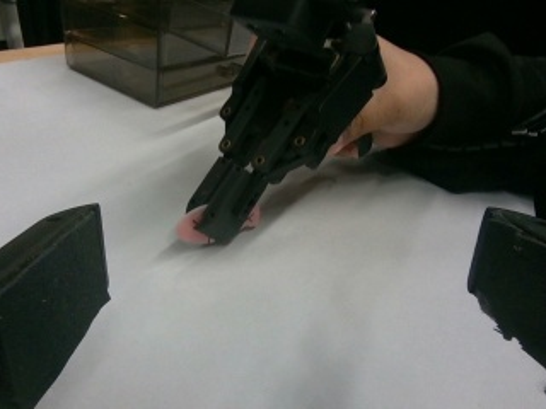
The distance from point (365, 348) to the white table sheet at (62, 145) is 24 cm.
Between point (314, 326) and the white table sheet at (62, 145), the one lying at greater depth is the white table sheet at (62, 145).
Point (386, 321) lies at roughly 19 cm from the camera.
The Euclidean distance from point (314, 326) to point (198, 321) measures 6 cm.
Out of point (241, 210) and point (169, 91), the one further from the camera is point (169, 91).
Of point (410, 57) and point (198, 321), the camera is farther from point (410, 57).
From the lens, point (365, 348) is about 18 cm away.
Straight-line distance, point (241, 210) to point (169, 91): 20 cm.
